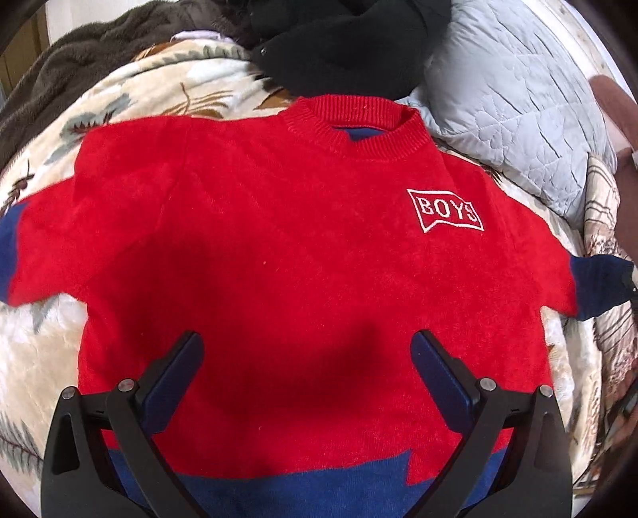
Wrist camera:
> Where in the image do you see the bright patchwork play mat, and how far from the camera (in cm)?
no bright patchwork play mat visible
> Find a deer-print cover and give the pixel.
not visible
> Point to the black garment, then give the depth in cm.
(351, 52), 19 centimetres
> Where in the image can you see a red sweater?
(278, 258)
